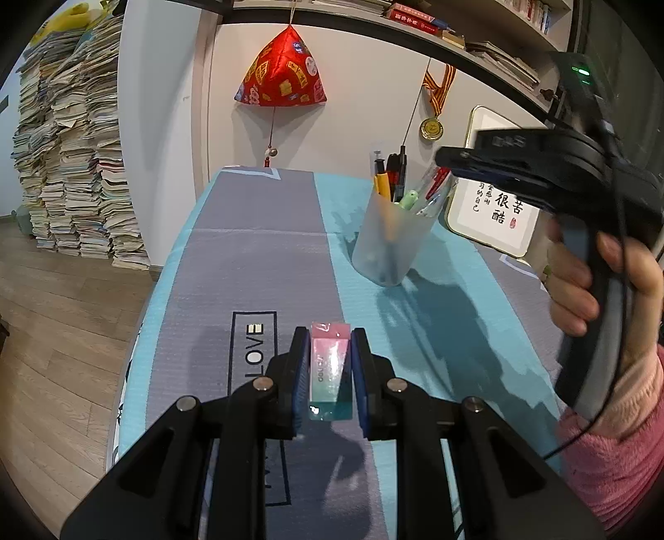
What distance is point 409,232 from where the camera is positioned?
8.89 inches

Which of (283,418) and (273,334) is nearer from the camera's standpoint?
(283,418)

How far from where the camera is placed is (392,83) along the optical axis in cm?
48.8

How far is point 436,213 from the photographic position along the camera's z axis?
0.742ft

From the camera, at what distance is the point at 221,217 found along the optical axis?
0.986 ft

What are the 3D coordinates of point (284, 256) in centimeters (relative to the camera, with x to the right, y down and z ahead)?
(-5.4, -1.6, 27.4)

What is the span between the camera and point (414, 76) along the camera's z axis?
47.1 cm

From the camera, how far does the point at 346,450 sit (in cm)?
14.9

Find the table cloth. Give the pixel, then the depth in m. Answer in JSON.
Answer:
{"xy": [258, 257], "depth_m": 0.266}

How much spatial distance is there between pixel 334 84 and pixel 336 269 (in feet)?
1.596

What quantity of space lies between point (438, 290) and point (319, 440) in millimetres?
217

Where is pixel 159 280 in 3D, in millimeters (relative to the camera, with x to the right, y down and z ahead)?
(-175, 9, 214)

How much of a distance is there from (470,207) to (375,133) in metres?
0.349

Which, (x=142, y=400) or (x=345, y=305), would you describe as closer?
(x=142, y=400)

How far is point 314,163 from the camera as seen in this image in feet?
2.090

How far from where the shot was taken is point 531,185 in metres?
0.145

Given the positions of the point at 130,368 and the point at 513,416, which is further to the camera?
the point at 513,416

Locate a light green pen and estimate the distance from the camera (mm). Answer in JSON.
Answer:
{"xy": [409, 199], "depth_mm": 252}

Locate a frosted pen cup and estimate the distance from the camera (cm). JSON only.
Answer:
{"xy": [390, 246], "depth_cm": 24.1}

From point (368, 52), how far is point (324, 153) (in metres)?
0.296
